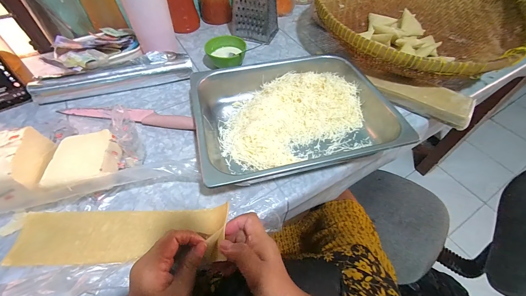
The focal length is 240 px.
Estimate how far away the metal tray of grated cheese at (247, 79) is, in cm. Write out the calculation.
Edges: (199, 165), (417, 134)
Real span across the view ≈ 39.3 cm
Apparent span = √((417 - 199)² + (165 - 134)²) = 220 px
Depth = focal length · real span / apparent span = 240 · 39.3 / 220 = 42.9 cm
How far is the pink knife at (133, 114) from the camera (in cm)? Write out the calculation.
Edges: (57, 111), (194, 129)
Real span across the view ≈ 26.3 cm
Apparent span = √((194 - 57)² + (129 - 111)²) = 138 px
Depth = focal length · real span / apparent span = 240 · 26.3 / 138 = 45.7 cm
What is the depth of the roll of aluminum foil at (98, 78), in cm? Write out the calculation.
Edges: (27, 91), (191, 61)
Real span across the view ≈ 34.4 cm
Apparent span = √((191 - 27)² + (91 - 61)²) = 167 px
Depth = focal length · real span / apparent span = 240 · 34.4 / 167 = 49.4 cm
